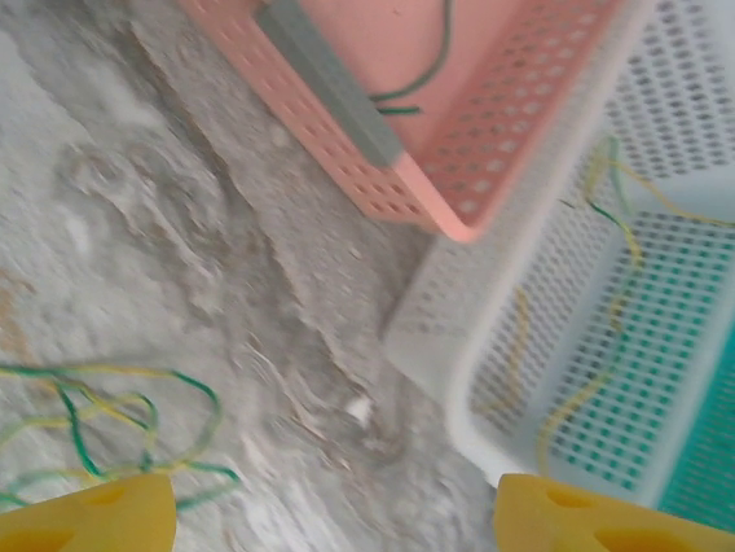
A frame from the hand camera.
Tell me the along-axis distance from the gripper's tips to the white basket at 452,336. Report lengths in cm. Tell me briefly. Roughly 15.1 centimetres.
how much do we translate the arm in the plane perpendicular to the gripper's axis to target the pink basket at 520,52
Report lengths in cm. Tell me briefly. Shift it 12.0 centimetres right and 8.3 centimetres up.
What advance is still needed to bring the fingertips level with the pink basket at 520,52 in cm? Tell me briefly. 29.8 centimetres or so.
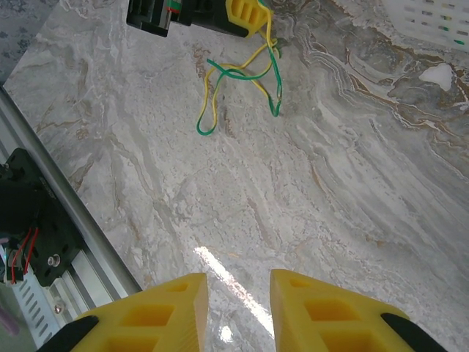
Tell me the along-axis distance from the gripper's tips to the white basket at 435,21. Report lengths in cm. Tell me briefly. Roughly 17.2 centimetres.
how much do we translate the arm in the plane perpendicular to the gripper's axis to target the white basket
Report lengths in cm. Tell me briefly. Shift it 15.0 centimetres right and 8.6 centimetres up.
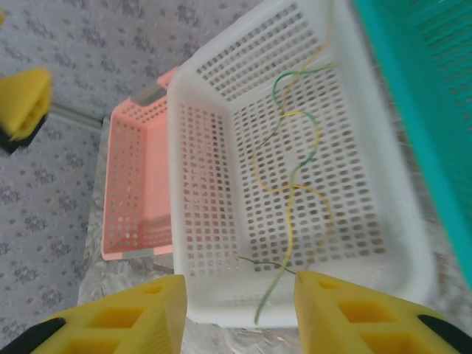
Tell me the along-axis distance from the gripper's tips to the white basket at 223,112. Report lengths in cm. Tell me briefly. Roughly 40.6 centimetres.
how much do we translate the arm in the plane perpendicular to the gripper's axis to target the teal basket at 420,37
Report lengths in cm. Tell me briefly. Shift it 21.0 centimetres right and 7.8 centimetres up.
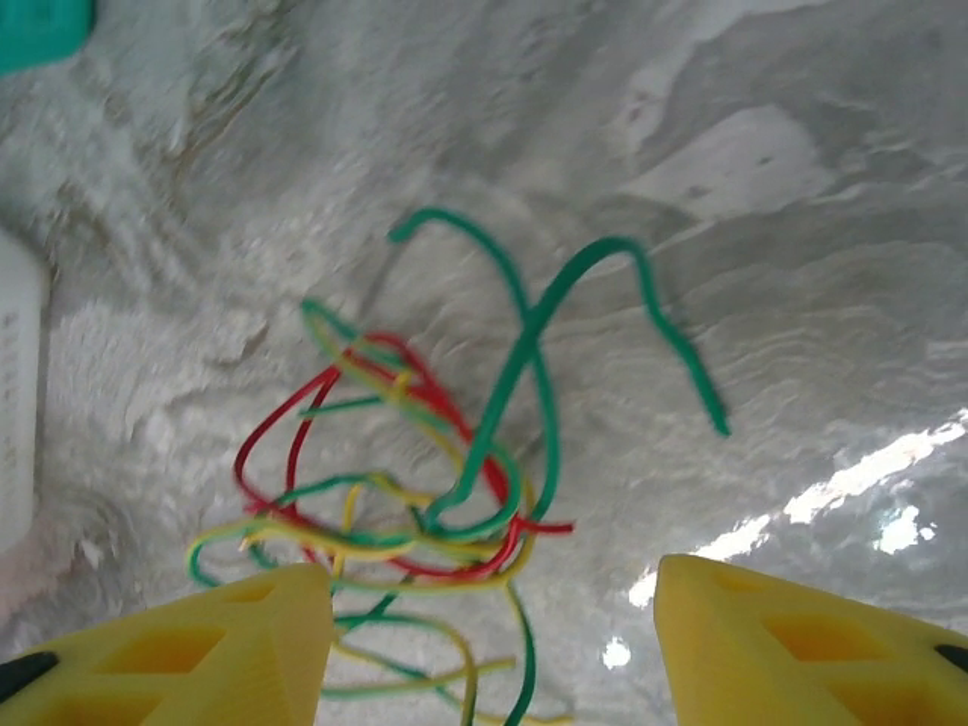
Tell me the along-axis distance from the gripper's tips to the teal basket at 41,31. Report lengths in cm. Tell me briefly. Roughly 12.0 centimetres.
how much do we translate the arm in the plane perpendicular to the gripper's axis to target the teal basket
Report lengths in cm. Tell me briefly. Shift it 12.6 centimetres left and 8.6 centimetres up.
